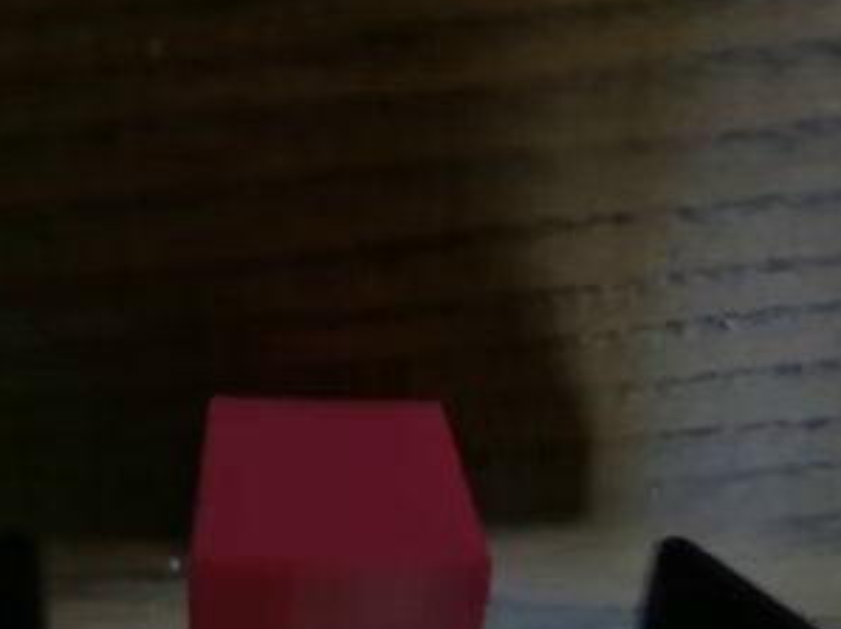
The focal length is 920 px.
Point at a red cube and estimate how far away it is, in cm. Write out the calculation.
Pixel: (340, 548)
Edge pixels: (193, 578), (489, 578)
Size in pixels = 489 - 193 = 296 px
Actual size ≈ 2.4 cm
Depth = focal length * actual size / size in pixels = 920 * 2.4 / 296 = 7.5 cm
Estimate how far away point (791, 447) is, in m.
0.107
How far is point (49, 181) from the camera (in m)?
0.091
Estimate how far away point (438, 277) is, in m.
0.097
